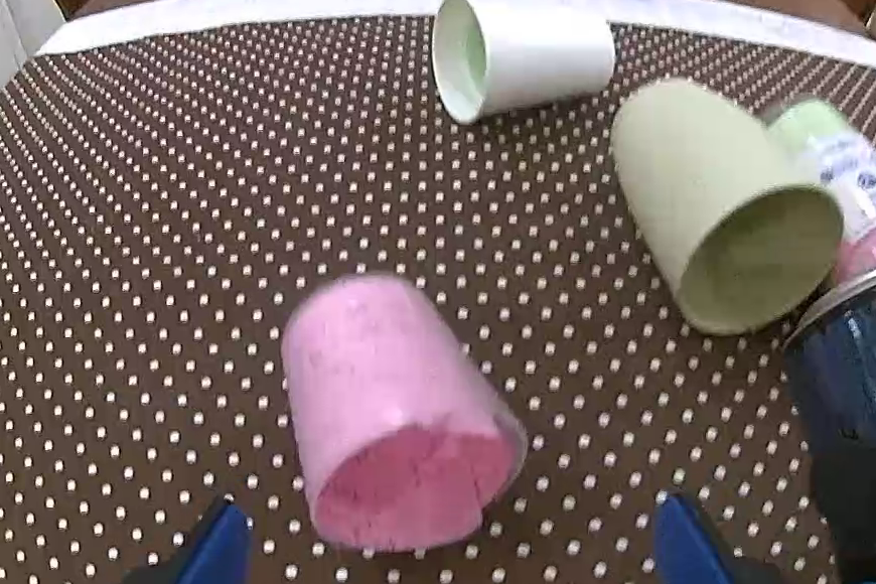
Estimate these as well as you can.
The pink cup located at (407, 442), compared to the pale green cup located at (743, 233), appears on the left side in the image.
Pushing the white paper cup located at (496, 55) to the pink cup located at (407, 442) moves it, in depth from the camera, closer
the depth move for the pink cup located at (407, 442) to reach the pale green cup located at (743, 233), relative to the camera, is farther
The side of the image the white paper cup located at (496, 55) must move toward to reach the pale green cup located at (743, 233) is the right.
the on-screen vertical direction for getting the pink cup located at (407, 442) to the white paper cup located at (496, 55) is up
